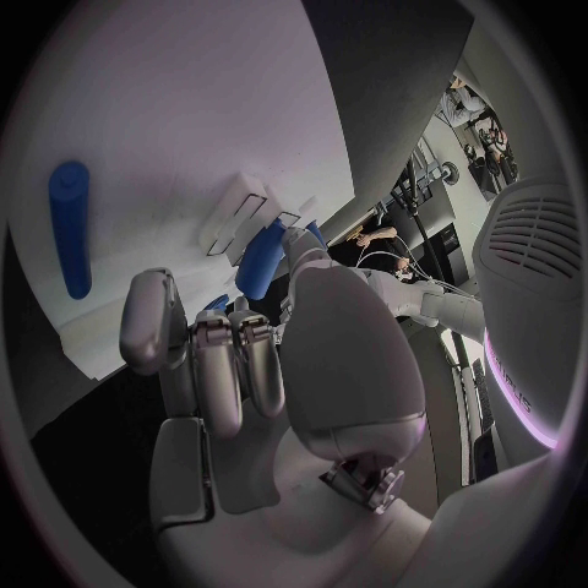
**Roughly how far is the point at (306, 189) from the point at (260, 216) in the actual scene? (Unit: centimetres) No need to be exact.**
about 7 cm

**Distance of the point at (272, 214) from the lens? (Unit: centimetres) No need to be exact.**
about 12 cm

**Where along the depth axis is the point at (199, 273), counting from the camera? (Unit: centimetres) No need to be exact.**
about 16 cm

**Estimate the distance from the camera to the point at (161, 256). (Unit: centimetres) No need to be exact.**
about 9 cm

**What's the extra depth of the point at (348, 152) beyond the point at (181, 249)? (Unit: centimetres) No need to be exact.**
about 3 cm

**Figure out whether the point at (260, 216) or the point at (306, 189) is nearer the camera.**
the point at (260, 216)

**Give the 3D distance separating the point at (348, 152) and the point at (161, 256). (Unit: centimetres) No need to be exact.**
about 18 cm

